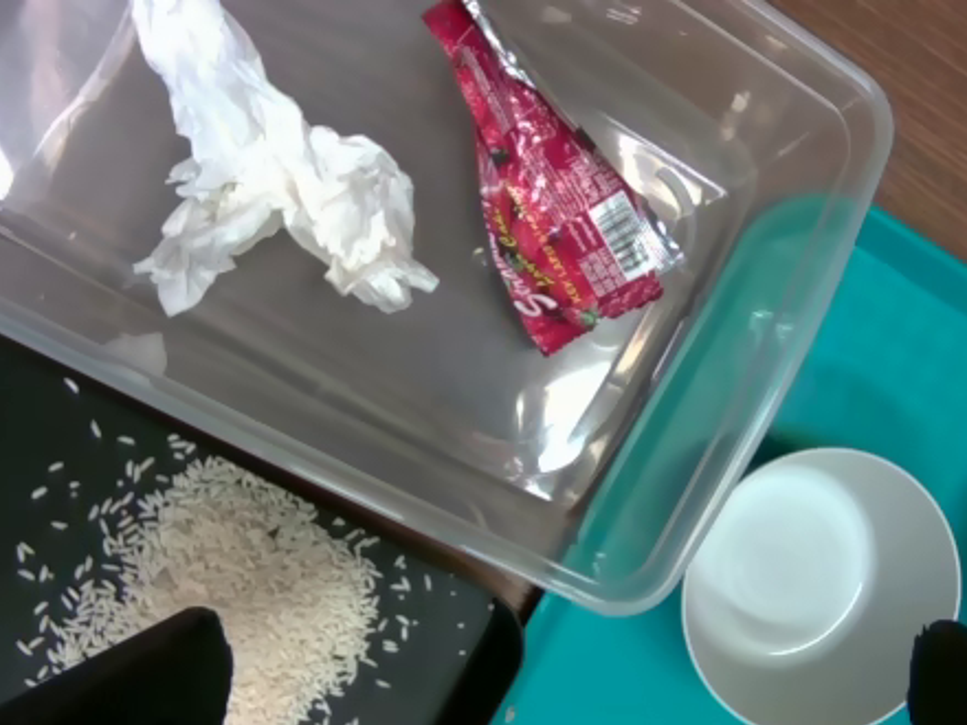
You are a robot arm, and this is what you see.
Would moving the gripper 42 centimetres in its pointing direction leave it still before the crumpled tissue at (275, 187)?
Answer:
no
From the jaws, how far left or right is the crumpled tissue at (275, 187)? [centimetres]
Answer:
Close to 10.0 centimetres left.
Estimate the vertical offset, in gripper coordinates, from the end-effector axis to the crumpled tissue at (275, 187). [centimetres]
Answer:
It's 3.0 centimetres up.
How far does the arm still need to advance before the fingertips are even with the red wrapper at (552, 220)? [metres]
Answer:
About 0.212 metres, forward only.
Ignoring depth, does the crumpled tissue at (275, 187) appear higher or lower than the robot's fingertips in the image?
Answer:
In the image, the crumpled tissue at (275, 187) appears higher than the robot's fingertips.
